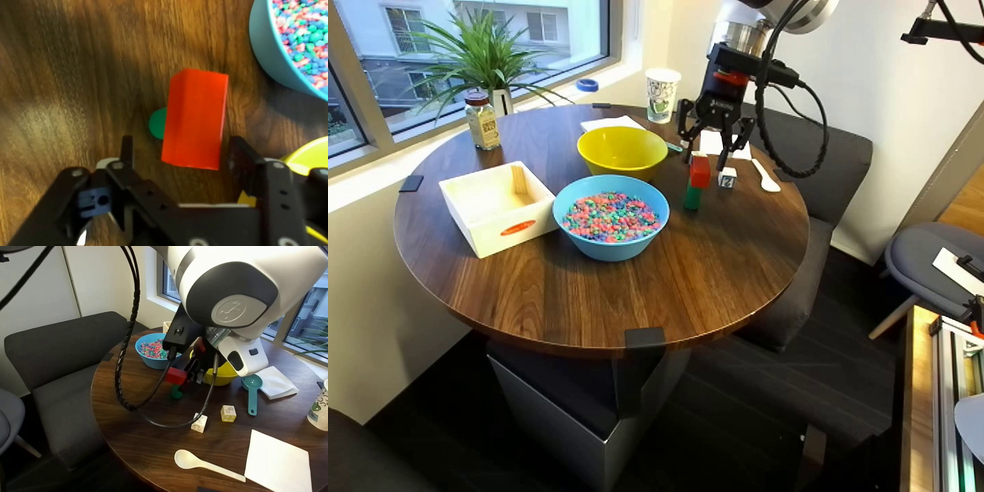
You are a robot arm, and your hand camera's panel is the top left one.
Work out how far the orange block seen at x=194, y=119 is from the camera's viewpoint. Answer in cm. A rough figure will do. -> Depth: 15 centimeters.
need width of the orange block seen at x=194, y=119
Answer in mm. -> About 39 millimeters.
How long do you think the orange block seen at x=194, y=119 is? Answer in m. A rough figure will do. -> Roughly 0.06 meters at its longest.
